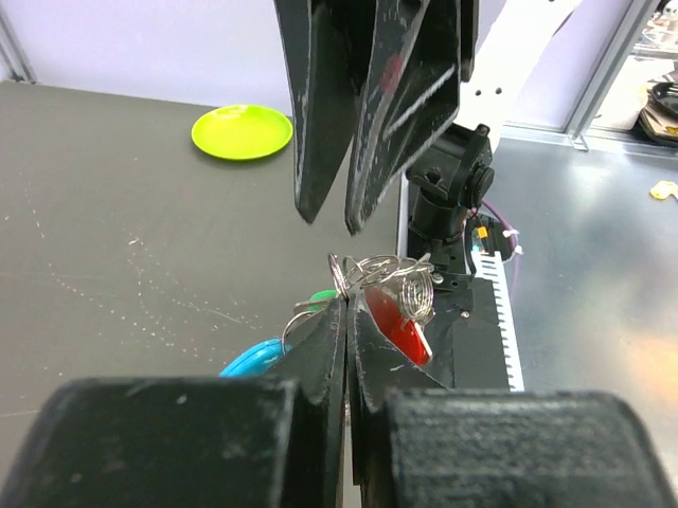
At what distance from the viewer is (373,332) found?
10.8 centimetres

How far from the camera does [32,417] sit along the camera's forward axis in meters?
0.348

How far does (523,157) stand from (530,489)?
2.356 feet

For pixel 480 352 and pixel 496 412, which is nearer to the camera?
pixel 496 412

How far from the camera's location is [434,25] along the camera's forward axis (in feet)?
0.519

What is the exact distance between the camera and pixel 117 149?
61.0 cm

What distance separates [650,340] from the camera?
443 mm

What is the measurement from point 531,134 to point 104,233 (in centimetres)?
67.8

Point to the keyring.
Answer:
(415, 295)

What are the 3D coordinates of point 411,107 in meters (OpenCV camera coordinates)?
(0.027, -0.059, 0.165)

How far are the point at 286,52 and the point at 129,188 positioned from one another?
0.476 metres

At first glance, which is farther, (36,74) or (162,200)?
(36,74)

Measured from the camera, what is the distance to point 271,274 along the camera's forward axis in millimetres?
470

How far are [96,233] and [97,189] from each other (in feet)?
0.281

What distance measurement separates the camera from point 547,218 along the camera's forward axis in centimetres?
56.9

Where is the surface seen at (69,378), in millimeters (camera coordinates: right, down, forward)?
(-251, 113, 373)

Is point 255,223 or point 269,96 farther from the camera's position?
point 269,96

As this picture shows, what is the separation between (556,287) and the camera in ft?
1.592
